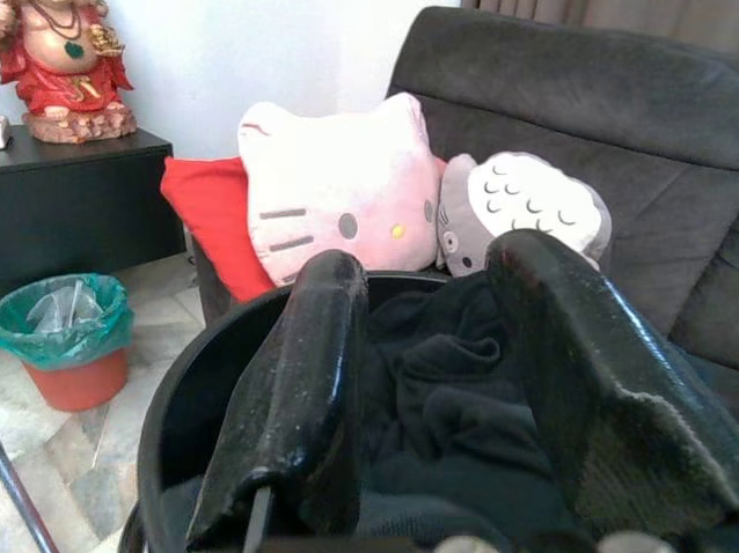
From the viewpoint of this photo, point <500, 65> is one hundred centimetres away.
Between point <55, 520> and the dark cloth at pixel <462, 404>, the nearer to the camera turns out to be the dark cloth at pixel <462, 404>.
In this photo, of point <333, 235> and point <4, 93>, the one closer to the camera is point <333, 235>.
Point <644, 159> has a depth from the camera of eighty-six centimetres.
